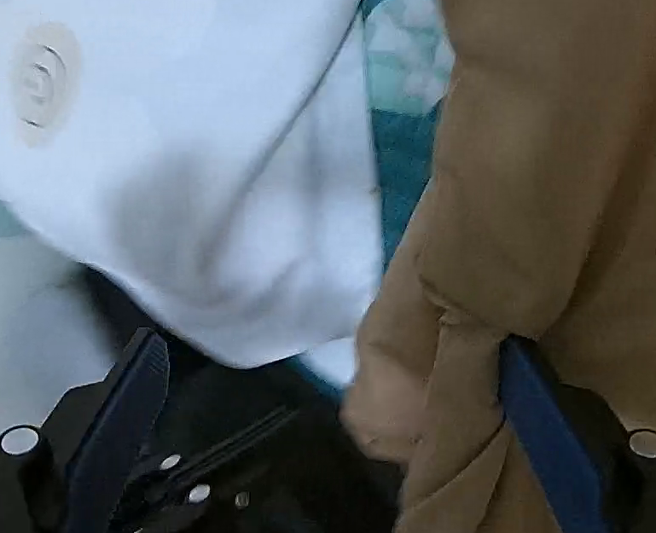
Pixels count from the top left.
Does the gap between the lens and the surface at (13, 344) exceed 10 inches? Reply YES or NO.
YES.
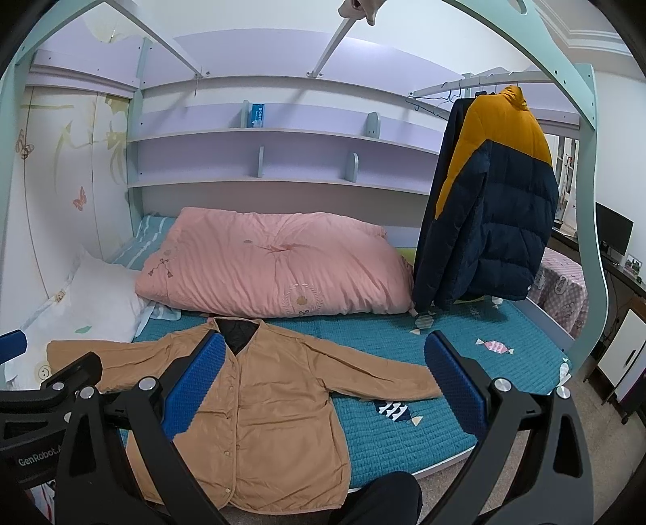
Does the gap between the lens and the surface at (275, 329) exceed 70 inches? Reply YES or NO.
NO.
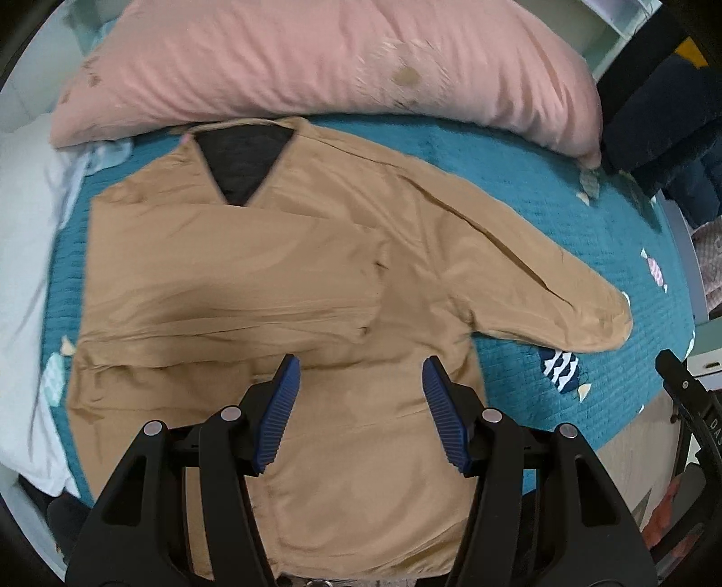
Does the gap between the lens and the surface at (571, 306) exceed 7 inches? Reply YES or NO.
YES.
